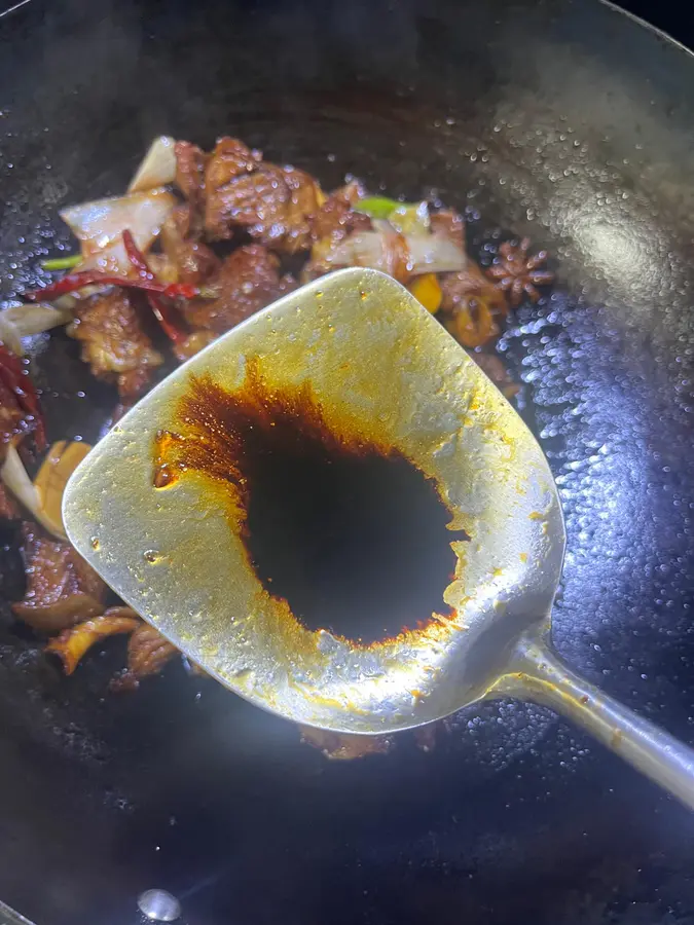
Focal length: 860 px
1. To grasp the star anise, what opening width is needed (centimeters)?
2.3 centimeters
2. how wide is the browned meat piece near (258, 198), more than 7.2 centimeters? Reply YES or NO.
NO
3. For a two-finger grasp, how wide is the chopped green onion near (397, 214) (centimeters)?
0.9 centimeters
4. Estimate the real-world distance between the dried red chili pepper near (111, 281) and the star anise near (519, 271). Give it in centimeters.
14.4 centimeters
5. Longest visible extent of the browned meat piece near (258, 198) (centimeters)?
4.3 centimeters
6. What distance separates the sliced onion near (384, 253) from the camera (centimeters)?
29.8 centimeters
